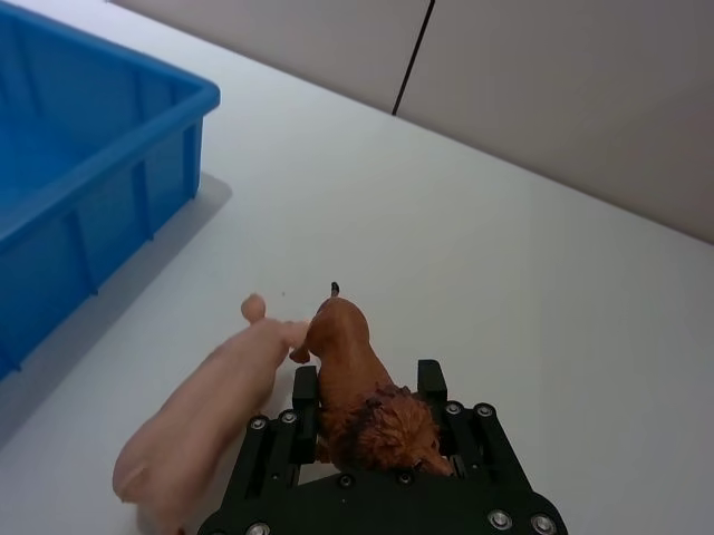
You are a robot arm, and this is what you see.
closest to lens, the brown four-legged animal doll at pixel (355, 380) or pixel (449, 51) - the brown four-legged animal doll at pixel (355, 380)
closest to lens, pixel (464, 177) or pixel (520, 167) - pixel (464, 177)
closest to lens, pixel (324, 264) or pixel (594, 47) - pixel (324, 264)
closest to lens, pixel (590, 386) or pixel (450, 261) - pixel (590, 386)
real distance pixel (324, 264) to the brown four-legged animal doll at pixel (355, 380) - 13.5 centimetres
3D dist pixel (450, 261) to pixel (594, 47) - 25.2 centimetres
pixel (590, 386) → pixel (464, 177) length - 20.8 centimetres
